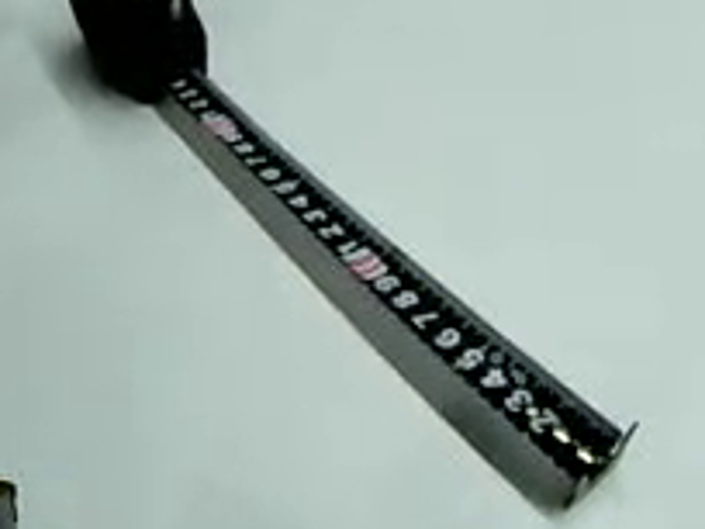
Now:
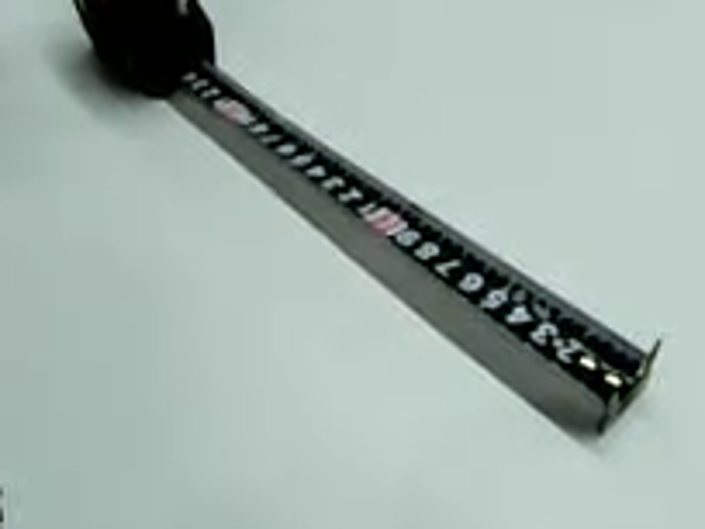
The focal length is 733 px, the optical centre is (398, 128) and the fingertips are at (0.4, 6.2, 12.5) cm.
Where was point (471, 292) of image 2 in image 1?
[447, 349]
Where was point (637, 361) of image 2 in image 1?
[611, 439]
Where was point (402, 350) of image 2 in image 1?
[375, 397]
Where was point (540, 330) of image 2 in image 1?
[515, 396]
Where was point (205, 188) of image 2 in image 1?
[185, 202]
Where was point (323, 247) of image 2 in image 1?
[299, 281]
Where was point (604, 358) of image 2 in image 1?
[577, 433]
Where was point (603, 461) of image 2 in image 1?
out of view
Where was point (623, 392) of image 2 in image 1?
[593, 471]
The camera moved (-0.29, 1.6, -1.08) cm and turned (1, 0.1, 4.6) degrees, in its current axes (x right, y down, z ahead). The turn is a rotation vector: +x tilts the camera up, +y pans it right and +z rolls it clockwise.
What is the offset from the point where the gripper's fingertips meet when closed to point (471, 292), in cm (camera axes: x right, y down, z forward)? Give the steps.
In image 1: (447, 349)
Lens distortion: small
Corrected for the turn = (447, 349) rotated by (-1, -0.1, -4.6) degrees = (464, 358)
Disparity in y = 358 − 292 = 66 px
Pixels from centre = 358 − 128 = 230 px
Depth = (focal length × move down − pixels from centre × move ahead) ÷ disparity = (733 × 1.6 − 230 × (-1.08)) ÷ 66 = (1172.8 − (-248.4)) ÷ 66 = 1421.2 ÷ 66 = 21.5 cm
Right of the camera = (x − centre x) × depth ÷ focal length = (471 − 398) × 21.5 ÷ 733 = 2.1 cm
Down from the camera = (y − centre y) × depth ÷ focal length = (292 − 128) × 21.5 ÷ 733 = 4.8 cm
Offset = (right, down, depth) − fingertips = (2.1, 4.8, 21.5) − (0.4, 6.2, 12.5) = (1.7, -1.4, 9.0) cm
Would closing now pinch that exact spot? no
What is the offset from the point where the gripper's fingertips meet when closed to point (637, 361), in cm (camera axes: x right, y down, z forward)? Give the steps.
In image 1: (611, 439)
Lens distortion: too large to triangulate
Depth ≈ 18.8 cm
Right of the camera ≈ 6.6 cm
Down from the camera ≈ 6.4 cm
Offset = (right, down, depth) − fingertips = (6.6, 6.4, 18.8) − (0.4, 6.2, 12.5) = (6.2, 0.2, 6.3) cm
Would closing now pinch that exact spot? no
